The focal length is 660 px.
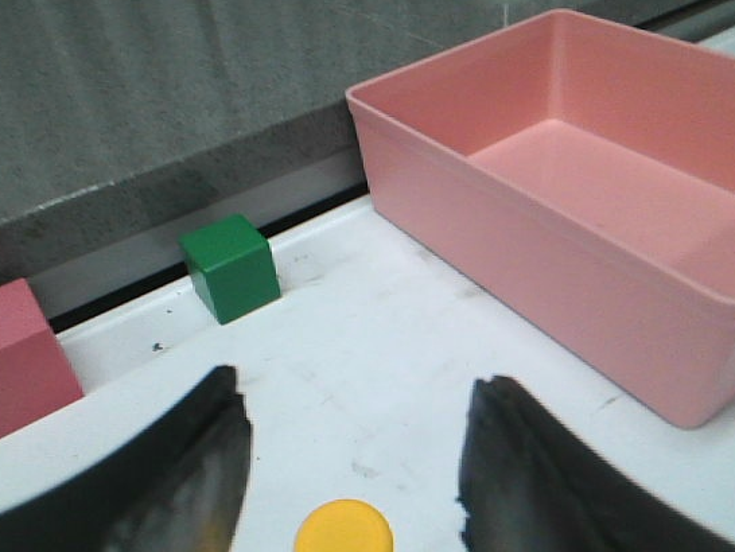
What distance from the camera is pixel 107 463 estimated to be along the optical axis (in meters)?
0.083

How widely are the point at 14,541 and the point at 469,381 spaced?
0.346m

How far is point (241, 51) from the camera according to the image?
0.596 meters

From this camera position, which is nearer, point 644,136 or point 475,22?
point 644,136

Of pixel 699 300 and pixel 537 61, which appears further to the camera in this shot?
pixel 537 61

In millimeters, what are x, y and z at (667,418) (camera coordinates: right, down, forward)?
(161, 76, 359)

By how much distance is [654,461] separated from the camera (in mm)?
345

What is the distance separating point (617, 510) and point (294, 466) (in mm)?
308

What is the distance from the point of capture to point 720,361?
31.4 cm

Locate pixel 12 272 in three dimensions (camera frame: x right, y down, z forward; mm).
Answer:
(-227, -2, 426)

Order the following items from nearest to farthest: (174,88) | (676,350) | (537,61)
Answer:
(676,350) < (174,88) < (537,61)

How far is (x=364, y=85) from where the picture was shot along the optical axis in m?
0.493

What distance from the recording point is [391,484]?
351 mm

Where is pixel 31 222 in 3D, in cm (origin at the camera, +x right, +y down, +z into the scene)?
(-21.0, -3.3, 41.6)

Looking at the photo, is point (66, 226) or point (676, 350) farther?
point (66, 226)

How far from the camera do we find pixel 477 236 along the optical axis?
425 millimetres

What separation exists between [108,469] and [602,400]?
34.1 cm

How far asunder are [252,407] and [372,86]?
252 millimetres

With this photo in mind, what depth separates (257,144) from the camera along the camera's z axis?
18.83 inches

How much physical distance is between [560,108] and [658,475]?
1.281 ft

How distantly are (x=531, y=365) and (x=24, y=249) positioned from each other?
325mm

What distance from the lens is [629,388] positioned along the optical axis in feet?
1.220

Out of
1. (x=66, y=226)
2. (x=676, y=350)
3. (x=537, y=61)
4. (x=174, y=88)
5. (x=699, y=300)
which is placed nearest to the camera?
(x=699, y=300)
